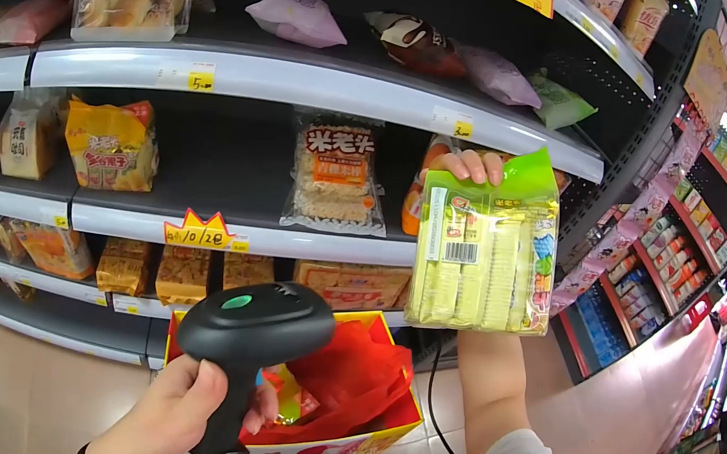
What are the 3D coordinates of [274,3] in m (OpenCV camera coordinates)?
(-0.087, -0.232, 0.272)

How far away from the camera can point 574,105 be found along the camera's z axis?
42.3 cm

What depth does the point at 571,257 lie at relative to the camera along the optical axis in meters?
0.71

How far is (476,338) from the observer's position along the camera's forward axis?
35.0 cm

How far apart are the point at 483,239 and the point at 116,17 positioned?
0.42 metres

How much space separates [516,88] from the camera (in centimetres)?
39.5

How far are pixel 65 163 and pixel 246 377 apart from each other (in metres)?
0.57

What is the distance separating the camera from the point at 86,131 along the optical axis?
299mm

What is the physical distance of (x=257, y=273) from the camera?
2.111ft

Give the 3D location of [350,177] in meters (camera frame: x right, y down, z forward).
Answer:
(-0.020, -0.076, 0.498)

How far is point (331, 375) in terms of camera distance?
1.892 ft

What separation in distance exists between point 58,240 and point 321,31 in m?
0.59

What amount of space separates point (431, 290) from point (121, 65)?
1.236 feet

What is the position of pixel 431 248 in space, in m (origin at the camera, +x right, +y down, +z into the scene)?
(0.060, 0.019, 0.281)

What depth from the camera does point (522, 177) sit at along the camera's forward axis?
275 mm

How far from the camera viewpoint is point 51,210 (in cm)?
34.0

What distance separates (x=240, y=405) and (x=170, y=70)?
11.82 inches

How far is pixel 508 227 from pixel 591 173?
395mm
